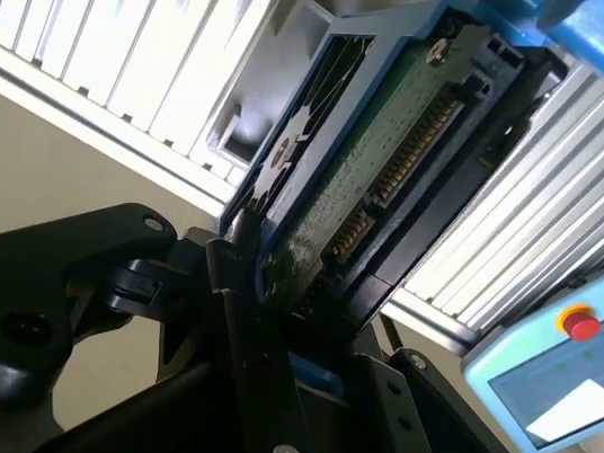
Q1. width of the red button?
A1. 3 centimeters

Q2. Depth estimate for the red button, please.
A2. 43 centimeters

